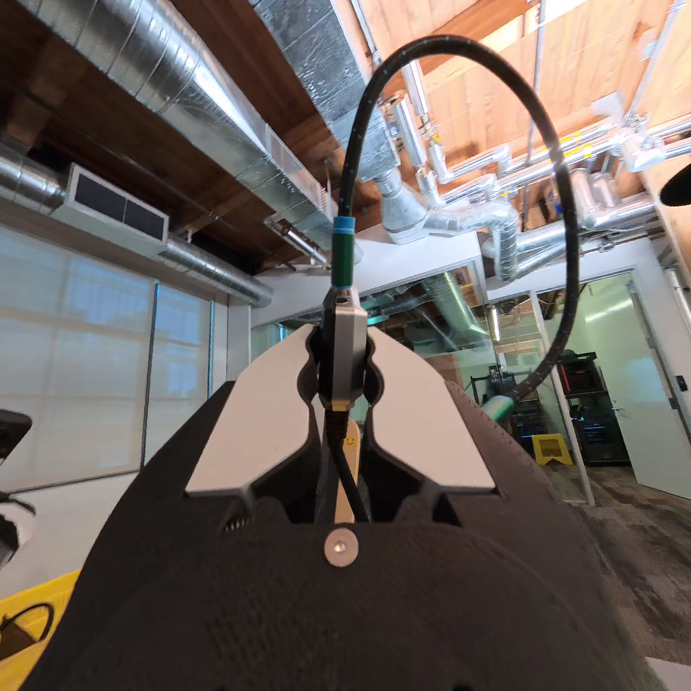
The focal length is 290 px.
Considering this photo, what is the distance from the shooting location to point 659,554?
1933mm

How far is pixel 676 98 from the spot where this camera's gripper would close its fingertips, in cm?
323.0

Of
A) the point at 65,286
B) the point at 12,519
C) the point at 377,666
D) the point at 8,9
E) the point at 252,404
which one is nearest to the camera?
the point at 377,666

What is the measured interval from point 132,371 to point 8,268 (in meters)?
1.208

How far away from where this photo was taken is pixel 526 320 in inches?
175.35

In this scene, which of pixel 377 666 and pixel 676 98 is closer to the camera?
pixel 377 666

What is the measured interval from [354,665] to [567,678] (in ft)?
0.090

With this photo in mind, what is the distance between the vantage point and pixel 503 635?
41 mm

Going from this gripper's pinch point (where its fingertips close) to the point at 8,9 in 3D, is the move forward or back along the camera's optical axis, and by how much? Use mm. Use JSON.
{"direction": "forward", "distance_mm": 1494}

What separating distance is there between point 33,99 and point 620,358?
574.0 centimetres

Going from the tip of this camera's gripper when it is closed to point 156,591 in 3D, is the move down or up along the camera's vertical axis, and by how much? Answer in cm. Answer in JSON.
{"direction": "down", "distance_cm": 4.5}

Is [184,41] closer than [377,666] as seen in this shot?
No

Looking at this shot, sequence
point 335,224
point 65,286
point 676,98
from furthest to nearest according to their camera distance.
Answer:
point 65,286 > point 676,98 > point 335,224

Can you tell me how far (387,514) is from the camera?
0.268 meters

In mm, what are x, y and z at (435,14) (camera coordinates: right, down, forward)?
(564, -2077, 1820)

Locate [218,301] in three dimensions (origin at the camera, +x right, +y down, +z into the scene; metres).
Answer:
(-1.743, -0.599, 3.972)

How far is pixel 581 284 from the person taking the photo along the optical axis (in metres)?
3.719

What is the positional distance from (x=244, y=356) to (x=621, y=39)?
431.6 centimetres

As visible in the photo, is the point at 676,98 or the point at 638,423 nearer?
the point at 676,98

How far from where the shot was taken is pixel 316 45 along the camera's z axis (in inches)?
55.91

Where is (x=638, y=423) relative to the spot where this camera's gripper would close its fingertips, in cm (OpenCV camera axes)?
(340.8, 90.9, 322.8)

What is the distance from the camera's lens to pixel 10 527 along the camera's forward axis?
0.266 meters

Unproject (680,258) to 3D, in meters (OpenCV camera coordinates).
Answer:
(2.399, -0.620, 2.076)

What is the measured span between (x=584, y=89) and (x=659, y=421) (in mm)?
3282

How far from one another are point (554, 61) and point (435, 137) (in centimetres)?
100.0

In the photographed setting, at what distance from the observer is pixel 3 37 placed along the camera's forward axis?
1.748m

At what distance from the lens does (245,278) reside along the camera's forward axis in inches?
137.71
